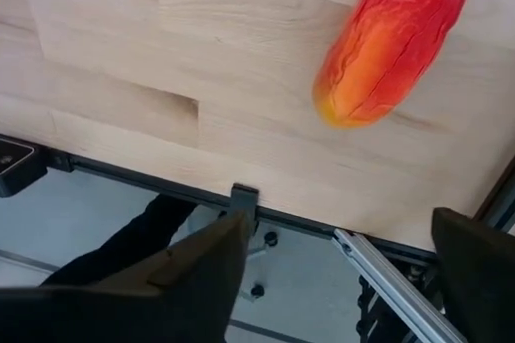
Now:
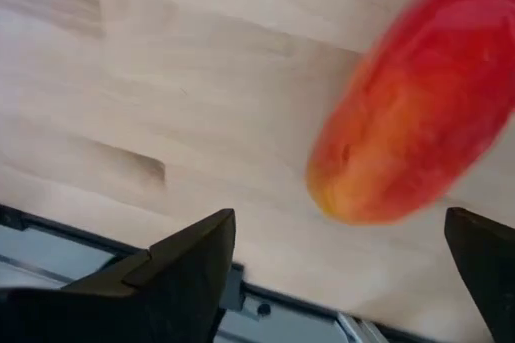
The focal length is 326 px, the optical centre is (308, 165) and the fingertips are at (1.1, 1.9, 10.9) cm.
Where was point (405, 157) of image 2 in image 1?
[381, 66]
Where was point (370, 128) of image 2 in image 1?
[359, 46]
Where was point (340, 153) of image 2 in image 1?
[339, 66]
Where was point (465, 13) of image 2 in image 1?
out of view
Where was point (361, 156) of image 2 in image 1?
[353, 67]
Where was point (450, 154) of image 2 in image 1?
[409, 64]
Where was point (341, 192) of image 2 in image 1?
[340, 96]
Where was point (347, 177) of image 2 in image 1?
[344, 83]
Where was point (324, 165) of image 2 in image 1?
[327, 79]
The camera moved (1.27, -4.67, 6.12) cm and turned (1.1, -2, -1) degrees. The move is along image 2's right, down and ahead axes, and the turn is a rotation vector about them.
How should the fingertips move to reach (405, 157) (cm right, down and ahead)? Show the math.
In image 1: (381, 66)
Lens distortion: small
With the camera's turn undone = (381, 66) rotated by (-1.1, 2, 1) degrees = (394, 73)
Shift in y = 73 − 157 = -84 px
Pixels from centre = 73 − 165 = -92 px
Depth = (focal length × move down − pixels from centre × move ahead) / shift = (326 × (-4.67) − (-92) × 6.12) / (-84) = (-1522.42 − (-563.04)) / (-84) = -959.38 / (-84) = 11.4 cm
Right of the camera = (x − centre x) × depth / focal length = (405 − 308) × 11.4 / 326 = 3.4 cm
Down from the camera = (y − centre y) × depth / focal length = (157 − 165) × 11.4 / 326 = -0.3 cm
Offset = (right, down, depth) − fingertips = (3.4, -0.3, 11.4) − (1.1, 1.9, 10.9) = (2.3, -2.2, 0.5) cm
Between the fingers? no
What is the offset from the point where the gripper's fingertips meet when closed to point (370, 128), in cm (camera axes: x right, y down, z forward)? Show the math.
In image 1: (359, 46)
Lens distortion: small
With the camera's turn undone = (359, 46) rotated by (-1.1, 2, 1) degrees = (372, 53)
Shift in y = 53 − 128 = -75 px
Pixels from centre = 53 − 165 = -112 px
Depth = (focal length × move down − pixels from centre × move ahead) / shift = (326 × (-4.67) − (-112) × 6.12) / (-75) = (-1522.42 − (-685.44)) / (-75) = -836.98 / (-75) = 11.2 cm
Right of the camera = (x − centre x) × depth / focal length = (370 − 308) × 11.2 / 326 = 2.1 cm
Down from the camera = (y − centre y) × depth / focal length = (128 − 165) × 11.2 / 326 = -1.3 cm
Offset = (right, down, depth) − fingertips = (2.1, -1.3, 11.2) − (1.1, 1.9, 10.9) = (1.0, -3.2, 0.3) cm
Between the fingers? no
